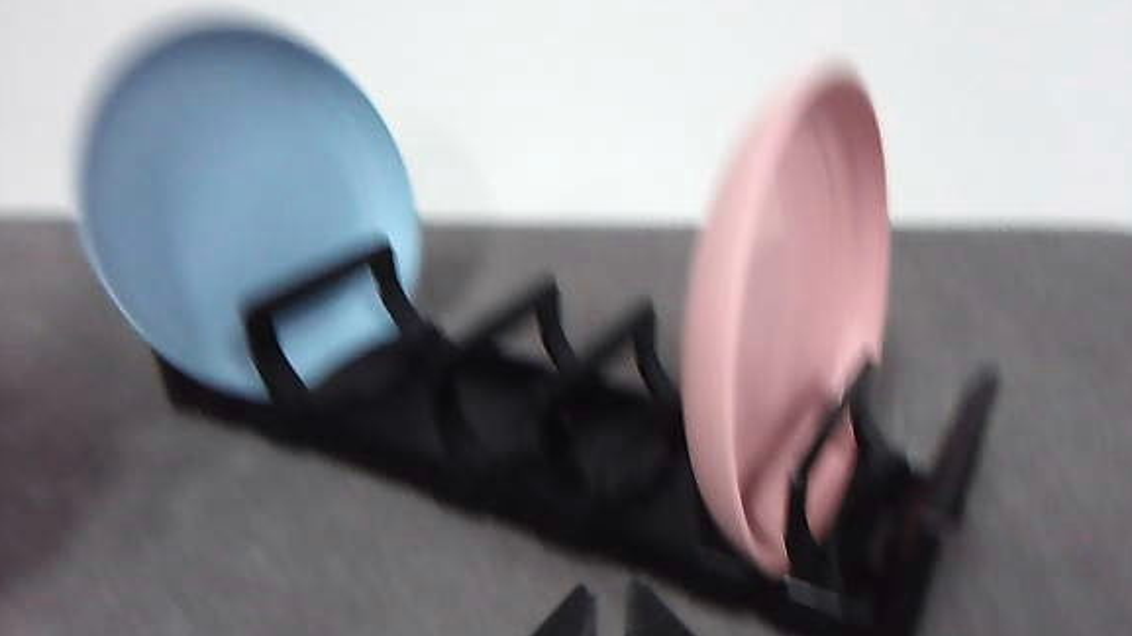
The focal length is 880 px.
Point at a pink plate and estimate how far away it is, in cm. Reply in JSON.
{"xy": [793, 256], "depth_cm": 39.0}
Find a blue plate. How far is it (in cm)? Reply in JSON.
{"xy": [244, 169], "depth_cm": 47.8}
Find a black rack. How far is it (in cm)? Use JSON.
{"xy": [575, 454], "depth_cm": 41.8}
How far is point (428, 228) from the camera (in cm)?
71.5
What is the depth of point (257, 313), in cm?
43.8
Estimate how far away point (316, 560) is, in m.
0.39
